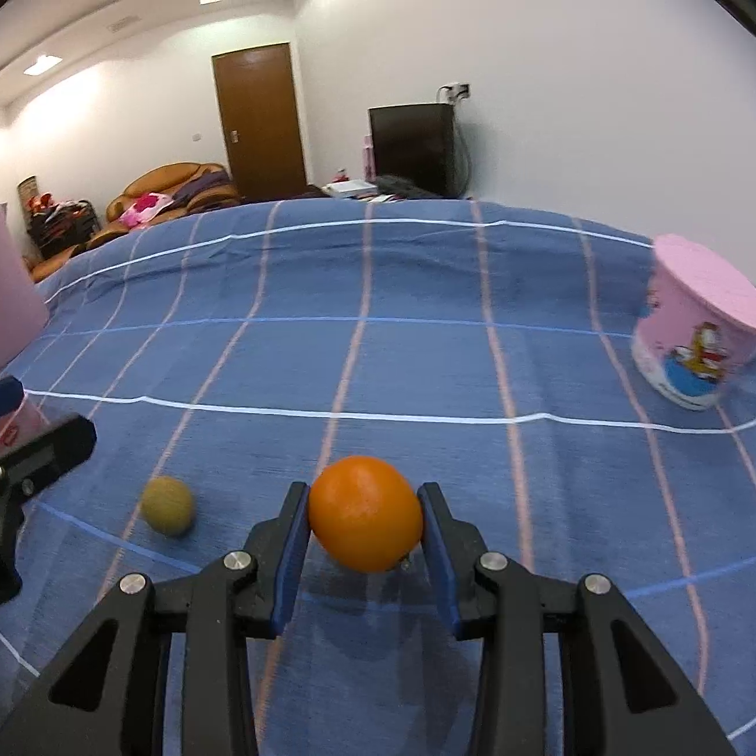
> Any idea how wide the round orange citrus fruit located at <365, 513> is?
Approx. 1.5 inches
